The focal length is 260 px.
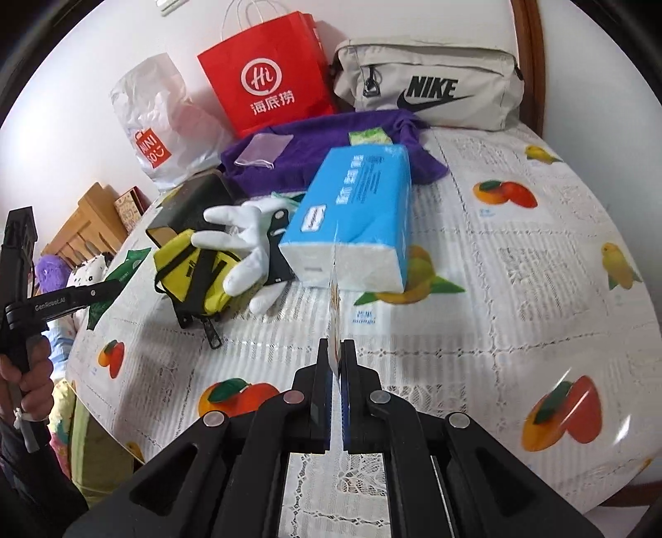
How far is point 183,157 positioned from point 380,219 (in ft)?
1.682

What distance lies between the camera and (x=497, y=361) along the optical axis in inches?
5.71

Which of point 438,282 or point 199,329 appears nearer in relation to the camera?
point 438,282

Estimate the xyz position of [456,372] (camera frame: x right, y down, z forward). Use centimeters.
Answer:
(8.1, 6.1, 15.1)

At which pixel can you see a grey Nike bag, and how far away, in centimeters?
[426,87], 32.2 centimeters

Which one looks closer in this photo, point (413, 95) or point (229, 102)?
point (413, 95)

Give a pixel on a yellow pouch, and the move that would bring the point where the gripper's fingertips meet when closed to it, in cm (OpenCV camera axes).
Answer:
(190, 269), offset (-15.0, -4.9, 10.2)

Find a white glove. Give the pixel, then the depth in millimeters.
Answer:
[244,240], 243 millimeters

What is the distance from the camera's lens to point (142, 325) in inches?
10.06

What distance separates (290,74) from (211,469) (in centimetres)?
55.6

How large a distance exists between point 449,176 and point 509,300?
0.183m

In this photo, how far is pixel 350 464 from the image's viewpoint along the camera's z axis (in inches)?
5.16

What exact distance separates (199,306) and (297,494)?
174 millimetres

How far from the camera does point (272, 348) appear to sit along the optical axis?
197 mm

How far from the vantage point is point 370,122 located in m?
0.395

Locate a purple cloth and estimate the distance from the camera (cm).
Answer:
[315,145], 40.7 cm

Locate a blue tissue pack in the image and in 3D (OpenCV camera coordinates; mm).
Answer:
[356,215], at (14, -47, 179)

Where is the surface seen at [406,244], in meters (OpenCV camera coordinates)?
(0.056, -0.029, 0.196)

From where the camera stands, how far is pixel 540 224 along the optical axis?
0.201 m

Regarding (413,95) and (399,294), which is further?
(413,95)

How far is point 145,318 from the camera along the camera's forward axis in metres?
0.262

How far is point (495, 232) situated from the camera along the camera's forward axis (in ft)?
0.691
